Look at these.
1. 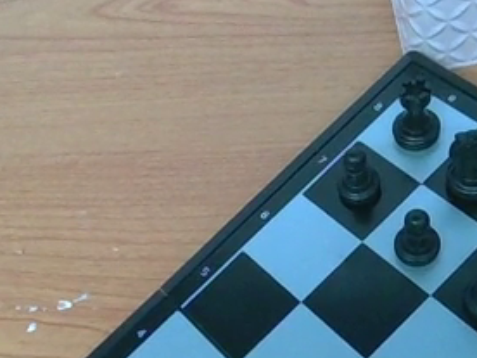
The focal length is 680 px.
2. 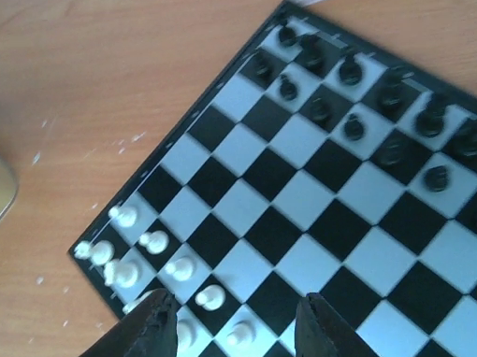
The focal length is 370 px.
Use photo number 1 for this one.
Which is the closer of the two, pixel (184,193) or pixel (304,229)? pixel (304,229)
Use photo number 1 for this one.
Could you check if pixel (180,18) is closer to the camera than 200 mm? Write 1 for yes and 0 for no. 0
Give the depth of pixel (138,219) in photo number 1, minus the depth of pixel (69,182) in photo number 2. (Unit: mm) -49 mm
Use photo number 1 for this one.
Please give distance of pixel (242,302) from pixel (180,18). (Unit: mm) around 169 mm
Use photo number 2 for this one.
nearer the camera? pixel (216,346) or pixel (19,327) pixel (216,346)
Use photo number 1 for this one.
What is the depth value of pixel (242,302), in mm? around 245 mm
